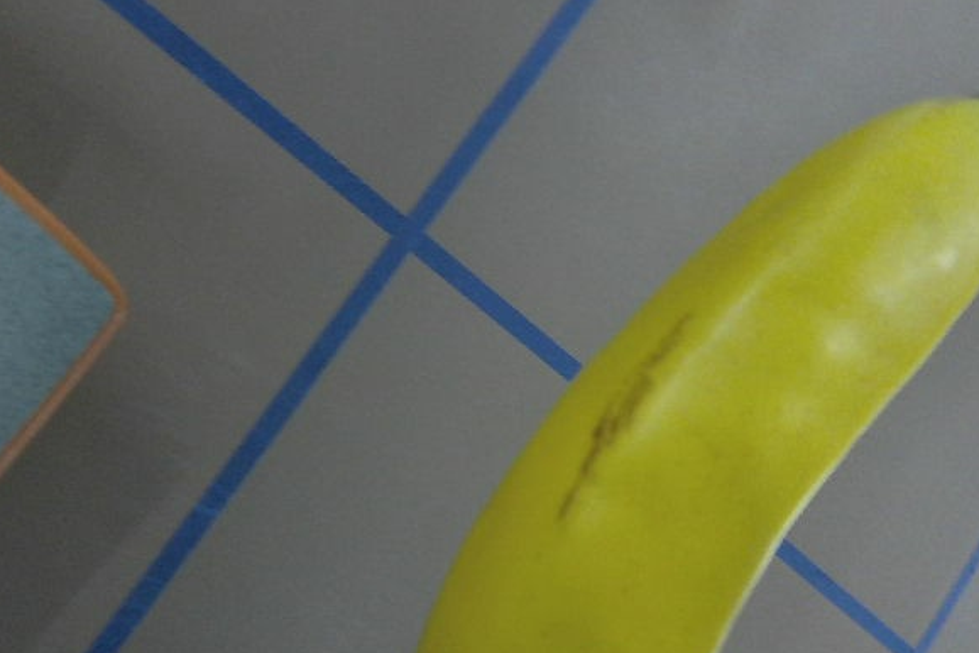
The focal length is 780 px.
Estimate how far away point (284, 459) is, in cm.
32.3
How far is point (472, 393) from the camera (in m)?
0.347
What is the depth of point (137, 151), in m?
0.287
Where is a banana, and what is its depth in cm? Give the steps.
Pixel: (604, 574)
Endpoints: (600, 352), (812, 495)
Span in pixels = √((812 − 600)² + (495 − 352)²) = 256 px
True span ≈ 3.8 cm
Depth = focal length × true span ÷ span in pixels = 780 × 3.8 ÷ 256 = 11.6 cm
